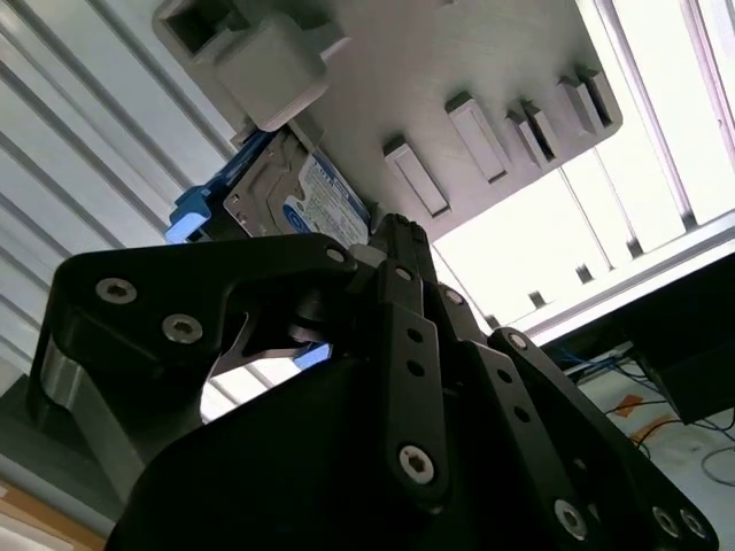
Operator: Camera-to-point (187,352) range? Use cm. Leave out the unit.
Robot: 7.2
Operator: Camera-to-point (690,36) range? Use cm. Leave out the unit.
Robot: 26.4
Operator: Camera-to-point (521,55) range? Use cm. Leave out the unit.
Robot: 26.6
Operator: Camera-to-point (624,202) range? Use cm. Leave out the unit.
Robot: 31.8
Operator: Camera-to-point (140,280) range? Use cm. Leave out the unit.
Robot: 8.0
Operator: Camera-to-point (588,224) range? Use cm. Leave out the unit.
Robot: 33.0
Operator: does the camera sit more than 13 centimeters from point (256,444)
(yes/no)
Robot: No
